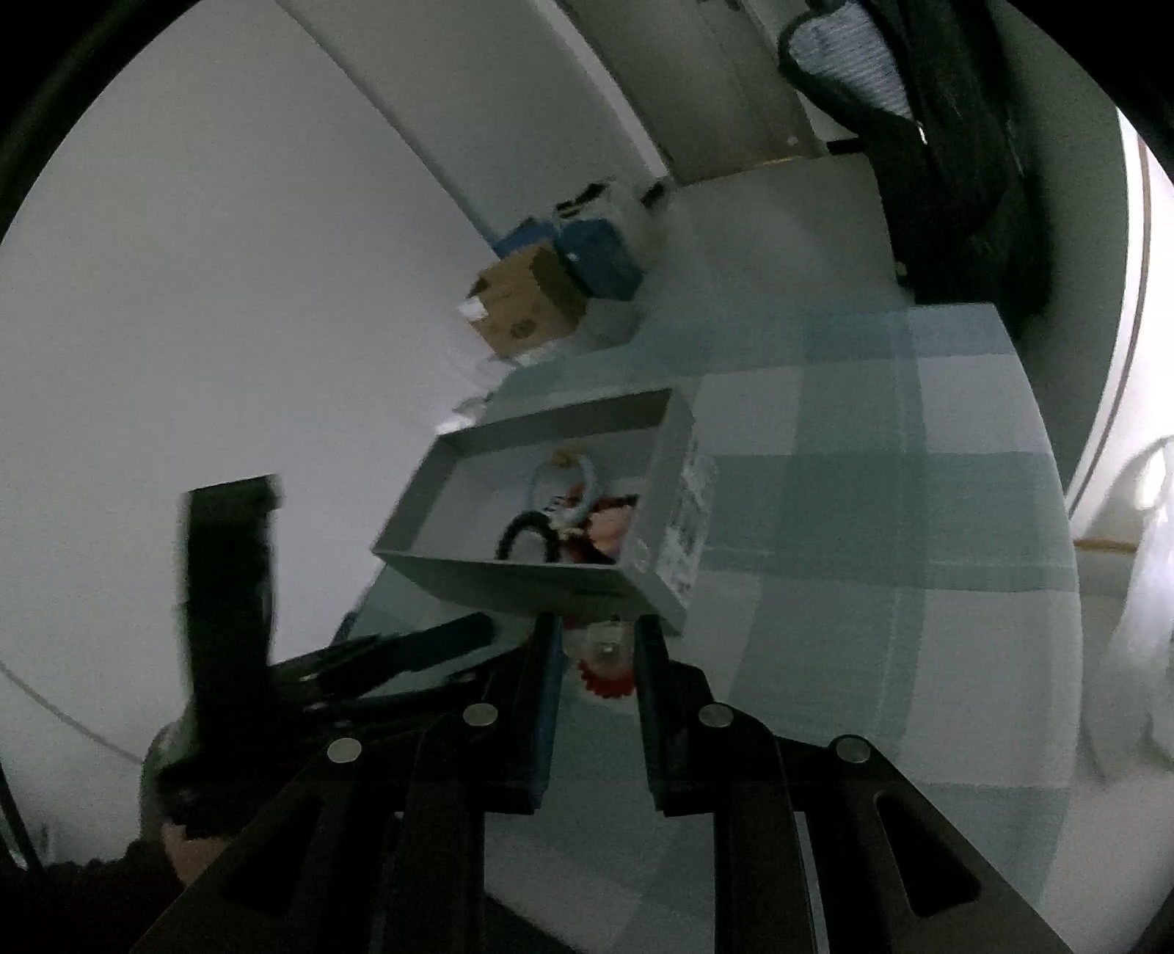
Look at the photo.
Prompt: check: width of the box located at x=470, y=485 < 7 centimetres? Write 1 for yes and 0 for no.
Response: 0

